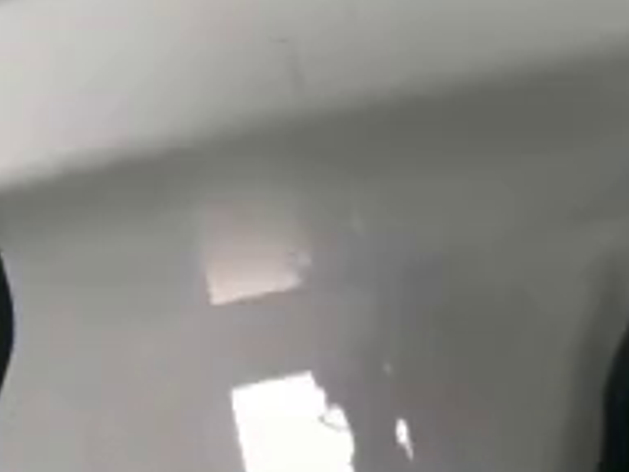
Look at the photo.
What distance is pixel (132, 365) from the camera at?
Looks like 648 mm.

Tell me the distance from the camera to pixel (50, 372).
Its depth is about 648 mm.

Camera distance of pixel (401, 457)?
668 mm from the camera.

From pixel (552, 322), how far is pixel (132, 365)?
Just about 270 mm.

I need to know: is pixel (552, 322) over 1100 mm from the camera?
Nope

I'm wondering how far pixel (165, 401) is from pixel (296, 414).
That's roughly 81 mm.

what's the real distance pixel (50, 372) to pixel (401, 457)
Roughly 224 mm.

